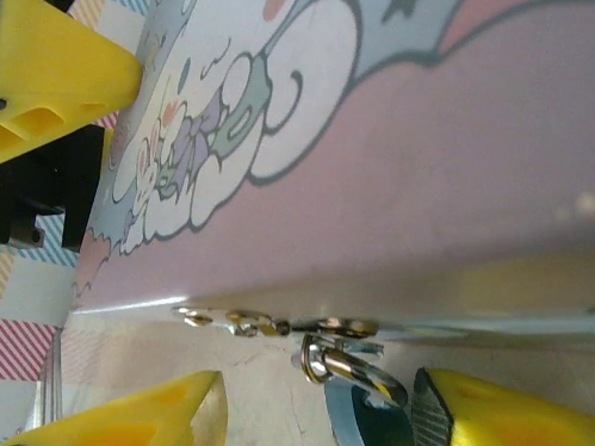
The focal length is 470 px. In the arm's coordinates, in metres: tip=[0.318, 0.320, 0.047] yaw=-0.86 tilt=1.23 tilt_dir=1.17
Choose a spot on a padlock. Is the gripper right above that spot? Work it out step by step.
Padlock: at (372, 435)
Where the gripper would land: (362, 399)
Offset right in the picture ≈ -0.002 m
Offset up in the picture ≈ -0.007 m
Picture right, in the arm's axes = (cos(yaw), sin(yaw)) = (cos(-0.86), sin(-0.86)) = (0.652, -0.758)
Picture up, in the arm's axes = (-sin(yaw), cos(yaw)) = (0.758, 0.652)
Move = offset right × picture right + offset up × picture up = -0.002 × (0.652, -0.758) + (-0.007) × (0.758, 0.652) = (-0.007, -0.003) m
Goal = tip + move = (0.318, 0.320) + (-0.007, -0.003) = (0.311, 0.317) m
Length of the move = √((-0.007)² + (-0.003)²) = 0.008 m
Lined up (within 0.02 m)? 0.008 < 0.02, so yes
